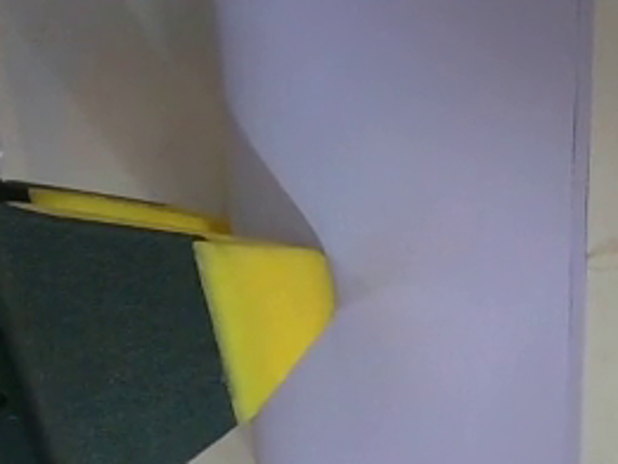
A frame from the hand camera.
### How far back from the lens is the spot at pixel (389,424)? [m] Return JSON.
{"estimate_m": 0.216}

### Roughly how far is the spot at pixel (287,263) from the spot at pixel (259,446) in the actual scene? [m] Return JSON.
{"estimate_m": 0.096}

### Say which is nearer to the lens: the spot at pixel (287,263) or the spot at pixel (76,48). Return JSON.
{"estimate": "spot at pixel (287,263)"}

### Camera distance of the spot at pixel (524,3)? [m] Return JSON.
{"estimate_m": 0.165}

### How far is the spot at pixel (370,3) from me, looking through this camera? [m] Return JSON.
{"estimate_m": 0.201}

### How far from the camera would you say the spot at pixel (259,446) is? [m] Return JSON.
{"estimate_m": 0.274}

